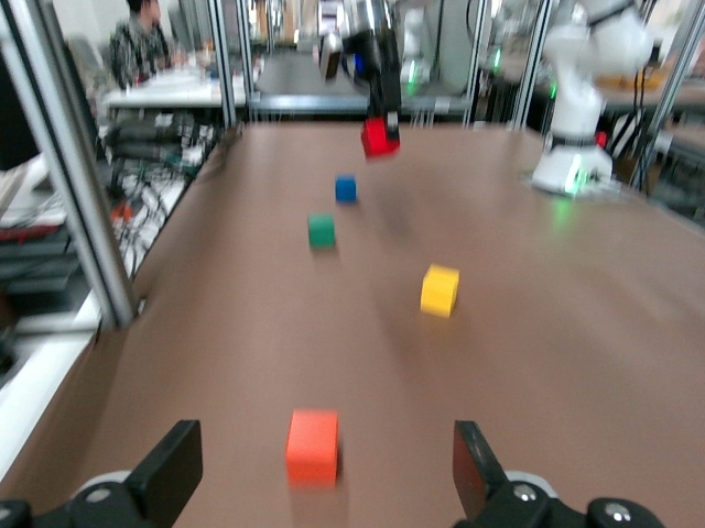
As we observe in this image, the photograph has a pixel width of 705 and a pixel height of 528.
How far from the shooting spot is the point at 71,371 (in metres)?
0.551

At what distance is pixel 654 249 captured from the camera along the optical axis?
0.884 metres

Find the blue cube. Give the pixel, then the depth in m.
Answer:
(346, 188), 1.034 m

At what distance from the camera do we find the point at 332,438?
424 mm

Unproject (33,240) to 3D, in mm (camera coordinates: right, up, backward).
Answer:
(-557, 49, -730)

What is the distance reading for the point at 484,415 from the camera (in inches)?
20.17

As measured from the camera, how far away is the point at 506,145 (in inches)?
59.94

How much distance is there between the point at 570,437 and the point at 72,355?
64.9 cm

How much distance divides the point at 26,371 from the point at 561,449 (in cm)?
67.3

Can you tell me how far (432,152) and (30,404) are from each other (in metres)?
1.257

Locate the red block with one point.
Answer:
[380,138]

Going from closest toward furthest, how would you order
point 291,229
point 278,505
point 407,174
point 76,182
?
1. point 278,505
2. point 76,182
3. point 291,229
4. point 407,174

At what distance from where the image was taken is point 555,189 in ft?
3.696

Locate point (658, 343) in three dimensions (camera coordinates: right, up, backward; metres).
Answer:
(0.450, -0.112, -0.630)

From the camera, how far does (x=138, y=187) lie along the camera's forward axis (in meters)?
1.045

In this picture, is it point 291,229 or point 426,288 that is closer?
point 426,288

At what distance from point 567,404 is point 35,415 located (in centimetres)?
64.4

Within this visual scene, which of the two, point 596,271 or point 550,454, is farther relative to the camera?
point 596,271

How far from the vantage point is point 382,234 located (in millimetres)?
905
